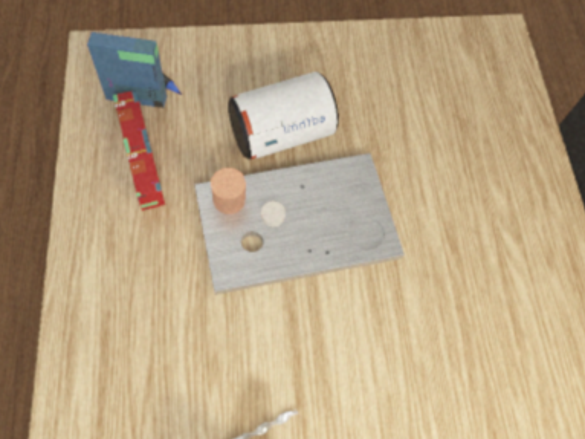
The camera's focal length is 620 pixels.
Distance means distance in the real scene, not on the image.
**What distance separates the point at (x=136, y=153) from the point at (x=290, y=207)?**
7.1 inches.

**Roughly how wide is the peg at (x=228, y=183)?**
1.4 inches.

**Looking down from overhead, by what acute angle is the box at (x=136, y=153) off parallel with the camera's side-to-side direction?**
72 degrees.

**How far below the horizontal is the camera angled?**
66 degrees.

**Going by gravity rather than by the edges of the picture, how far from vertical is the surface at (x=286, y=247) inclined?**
90 degrees.

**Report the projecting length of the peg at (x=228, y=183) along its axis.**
1.5 inches.

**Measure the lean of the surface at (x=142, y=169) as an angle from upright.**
90 degrees.

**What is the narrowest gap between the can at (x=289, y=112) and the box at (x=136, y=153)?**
3.8 inches.

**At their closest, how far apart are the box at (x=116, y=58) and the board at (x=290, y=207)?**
4.6 inches.

